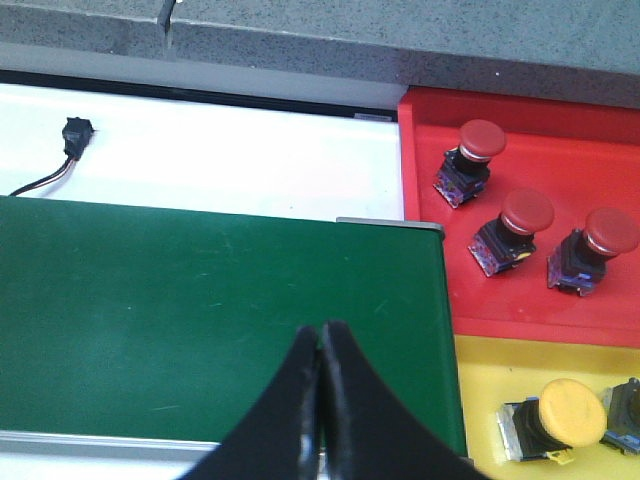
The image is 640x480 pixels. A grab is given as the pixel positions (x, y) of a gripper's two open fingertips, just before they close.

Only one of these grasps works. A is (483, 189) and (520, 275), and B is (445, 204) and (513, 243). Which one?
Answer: A

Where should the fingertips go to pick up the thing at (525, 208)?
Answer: [[480, 208], [547, 252]]

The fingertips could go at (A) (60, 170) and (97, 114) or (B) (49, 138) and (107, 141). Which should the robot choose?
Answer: B

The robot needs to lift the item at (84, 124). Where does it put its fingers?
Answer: [[54, 139], [102, 142]]

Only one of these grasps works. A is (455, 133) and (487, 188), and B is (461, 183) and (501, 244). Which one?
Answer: A

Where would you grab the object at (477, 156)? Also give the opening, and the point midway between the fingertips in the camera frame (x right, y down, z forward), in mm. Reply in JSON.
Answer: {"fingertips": [[439, 145], [504, 174]], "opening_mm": 59, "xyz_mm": [131, -58, 418]}

